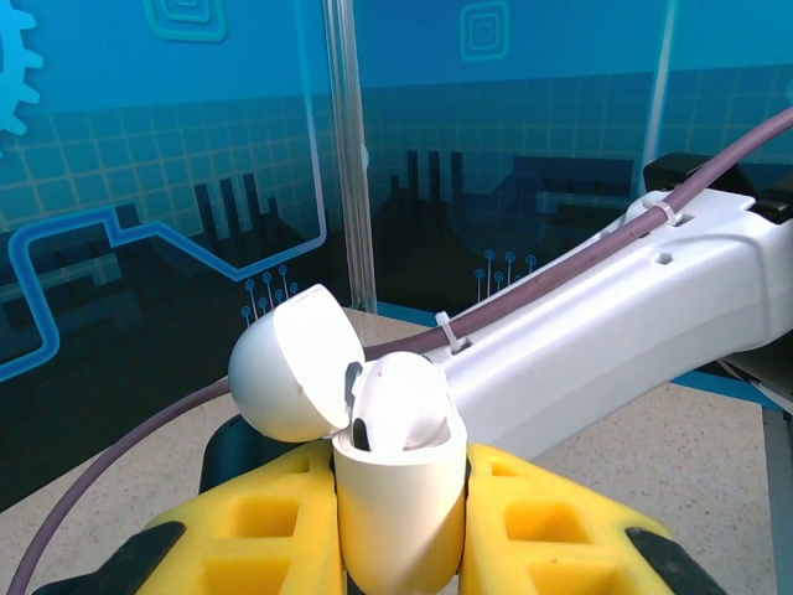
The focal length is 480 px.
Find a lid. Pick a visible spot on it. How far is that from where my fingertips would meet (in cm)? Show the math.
Where the fingertips would meet: pixel (402, 474), depth ≈ 9.3 cm
Lid: pixel (288, 362), depth ≈ 7.2 cm
Forward = object depth - fingertip depth = 7.2 - 9.3 = -2.1 cm
Right of the fingertips ≈ -1.7 cm
Down from the fingertips ≈ -2.4 cm
Distance = sqrt(forward^2 + right^2 + down^2) = sqrt((-2.1)^2 + (-1.7)^2 + (-2.4)^2) = 3.6 cm
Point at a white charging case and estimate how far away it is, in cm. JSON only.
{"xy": [397, 527], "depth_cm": 7.1}
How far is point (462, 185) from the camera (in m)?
0.814
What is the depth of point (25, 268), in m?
0.515
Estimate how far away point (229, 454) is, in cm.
18.1
